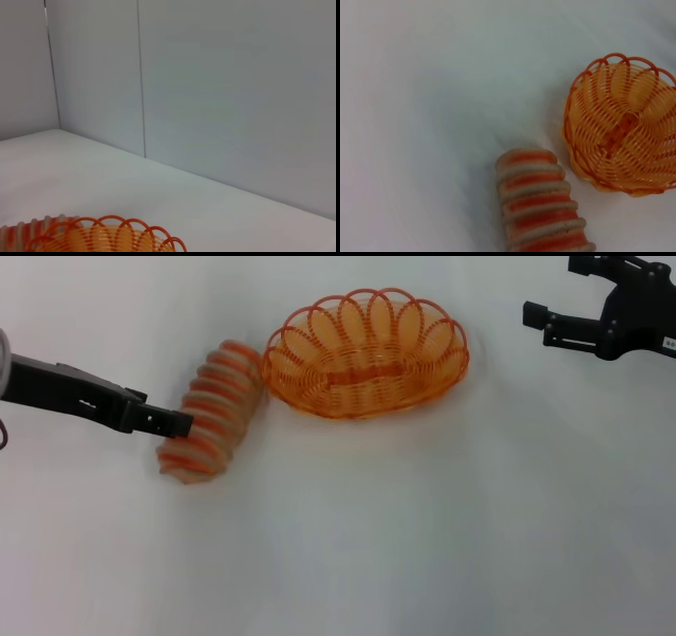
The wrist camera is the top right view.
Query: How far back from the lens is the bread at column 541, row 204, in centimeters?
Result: 23.2 centimeters.
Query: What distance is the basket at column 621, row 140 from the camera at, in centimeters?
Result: 32.3 centimeters.
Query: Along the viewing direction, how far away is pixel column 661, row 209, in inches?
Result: 12.4 inches.
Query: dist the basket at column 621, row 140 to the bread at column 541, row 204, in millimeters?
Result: 135 millimeters.
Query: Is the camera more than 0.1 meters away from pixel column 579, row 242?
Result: Yep.
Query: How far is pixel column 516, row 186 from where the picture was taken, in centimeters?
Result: 24.1 centimeters.
